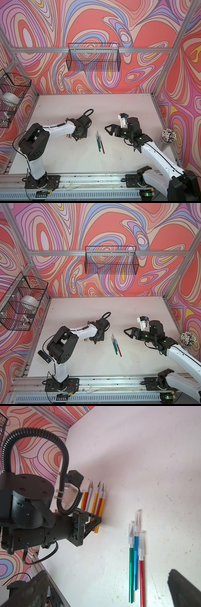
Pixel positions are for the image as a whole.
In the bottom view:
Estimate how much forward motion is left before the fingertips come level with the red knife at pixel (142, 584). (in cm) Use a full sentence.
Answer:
Along the gripper's pointing direction, the red knife at pixel (142, 584) lies ahead of the fingertips by 8.5 centimeters.
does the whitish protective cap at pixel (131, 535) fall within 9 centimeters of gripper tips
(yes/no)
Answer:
No
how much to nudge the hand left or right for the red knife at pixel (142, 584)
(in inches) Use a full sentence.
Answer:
To line the gripper up with the red knife at pixel (142, 584), it needs to move 2.4 inches right.
